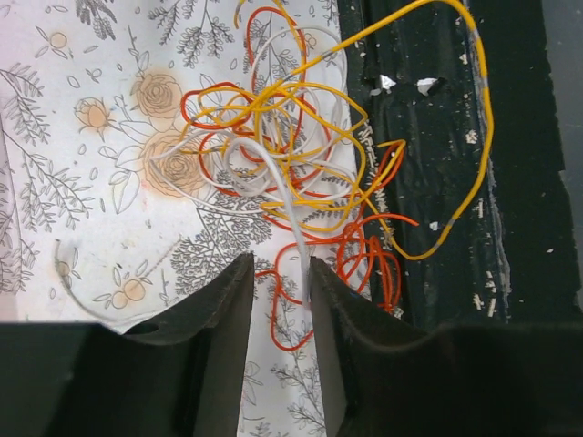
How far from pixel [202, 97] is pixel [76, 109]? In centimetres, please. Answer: 7.2 cm
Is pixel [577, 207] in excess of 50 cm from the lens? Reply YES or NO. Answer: NO
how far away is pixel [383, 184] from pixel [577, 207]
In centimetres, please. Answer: 13.5 cm
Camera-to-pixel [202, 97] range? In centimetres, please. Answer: 21.2 cm
